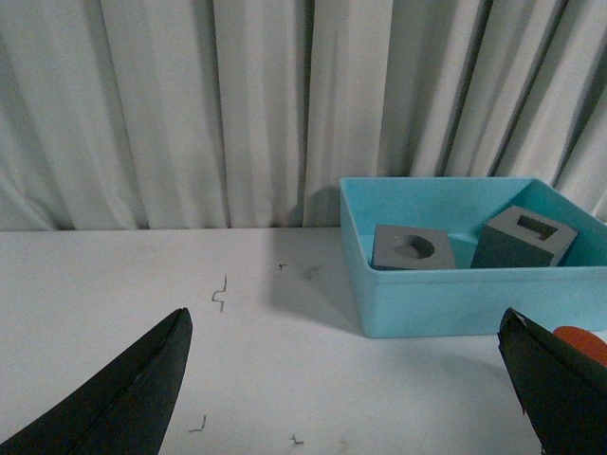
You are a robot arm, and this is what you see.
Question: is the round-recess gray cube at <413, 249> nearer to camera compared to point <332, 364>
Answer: no

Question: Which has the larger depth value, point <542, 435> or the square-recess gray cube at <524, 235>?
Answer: The square-recess gray cube at <524, 235> is the farther one.

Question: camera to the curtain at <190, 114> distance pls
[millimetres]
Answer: It's roughly 515 mm from the lens.

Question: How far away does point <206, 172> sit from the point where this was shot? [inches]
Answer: About 22.7 in.

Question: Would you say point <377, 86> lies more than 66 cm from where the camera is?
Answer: no

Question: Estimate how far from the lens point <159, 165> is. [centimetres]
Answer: I'd say 55.1 cm.

